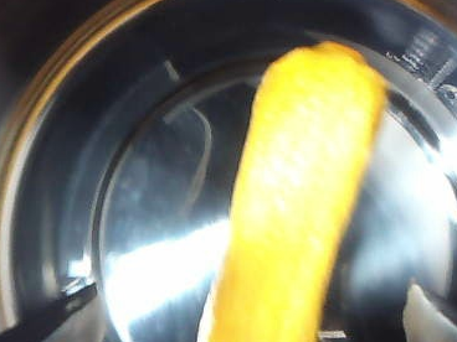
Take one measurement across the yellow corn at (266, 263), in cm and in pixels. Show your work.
Actual span ~ 2.9 cm
Edges: (226, 254), (330, 279)
Span in the image = sqrt((330 - 226)**2 + (279 - 254)**2) = 107 px
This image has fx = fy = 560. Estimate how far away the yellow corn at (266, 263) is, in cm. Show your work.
Depth = focal length * actual span / span in the image = 560 * 2.9 / 107 = 15.2 cm
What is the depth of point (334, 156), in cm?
15.1
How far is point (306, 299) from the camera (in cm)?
15.0
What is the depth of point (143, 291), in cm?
21.4
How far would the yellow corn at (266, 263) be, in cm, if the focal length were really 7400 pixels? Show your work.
Depth = focal length * actual span / span in the image = 7400 * 2.9 / 107 = 200.6 cm
